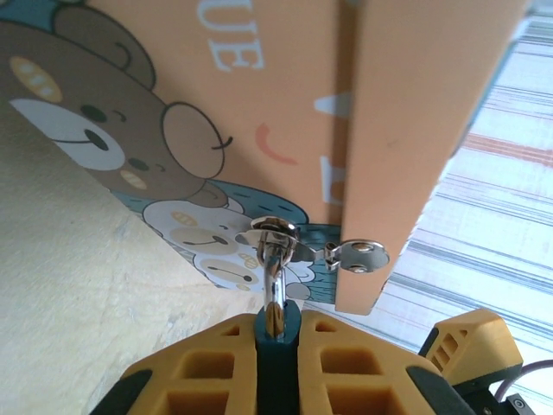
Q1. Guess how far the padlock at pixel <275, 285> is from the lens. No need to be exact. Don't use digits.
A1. Eight centimetres

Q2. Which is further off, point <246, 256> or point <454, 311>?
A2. Point <454, 311>

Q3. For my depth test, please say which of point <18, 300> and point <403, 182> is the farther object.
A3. Point <18, 300>

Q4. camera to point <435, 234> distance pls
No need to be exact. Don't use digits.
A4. Sixty-five centimetres

